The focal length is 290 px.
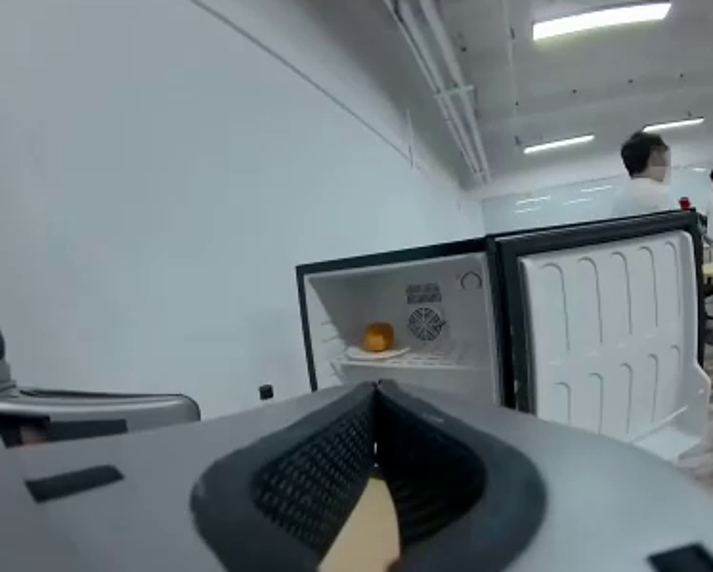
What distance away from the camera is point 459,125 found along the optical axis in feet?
8.783

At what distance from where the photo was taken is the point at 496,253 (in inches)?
13.91

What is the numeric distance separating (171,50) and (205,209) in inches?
18.44

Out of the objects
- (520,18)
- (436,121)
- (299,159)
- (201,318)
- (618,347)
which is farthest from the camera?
(436,121)

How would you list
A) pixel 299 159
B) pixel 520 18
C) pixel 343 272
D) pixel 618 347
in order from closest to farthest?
pixel 618 347, pixel 343 272, pixel 299 159, pixel 520 18

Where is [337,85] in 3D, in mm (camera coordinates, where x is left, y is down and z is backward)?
(121, -1063, -1314)

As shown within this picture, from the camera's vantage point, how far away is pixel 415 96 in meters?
2.578

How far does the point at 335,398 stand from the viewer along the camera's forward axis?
0.100 metres

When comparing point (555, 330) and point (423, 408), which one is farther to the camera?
point (555, 330)

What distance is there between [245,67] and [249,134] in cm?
26.2

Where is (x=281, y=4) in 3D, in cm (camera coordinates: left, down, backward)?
(37.2, -124.2, -92.4)

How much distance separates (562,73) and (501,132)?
1.365m

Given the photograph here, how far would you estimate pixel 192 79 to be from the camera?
2.100 feet

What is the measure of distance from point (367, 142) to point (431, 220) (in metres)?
1.180

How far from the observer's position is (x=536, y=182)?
12.964 feet

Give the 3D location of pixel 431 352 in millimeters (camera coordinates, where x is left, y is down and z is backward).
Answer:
(-153, 142, -592)

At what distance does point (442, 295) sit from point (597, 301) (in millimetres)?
338

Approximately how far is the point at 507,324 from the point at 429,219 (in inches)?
89.80

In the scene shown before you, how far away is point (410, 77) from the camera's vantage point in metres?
2.397

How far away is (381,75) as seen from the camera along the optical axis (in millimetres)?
1884

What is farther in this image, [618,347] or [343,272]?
[343,272]

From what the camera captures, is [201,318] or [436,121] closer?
[201,318]

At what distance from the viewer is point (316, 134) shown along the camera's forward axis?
1.149 m
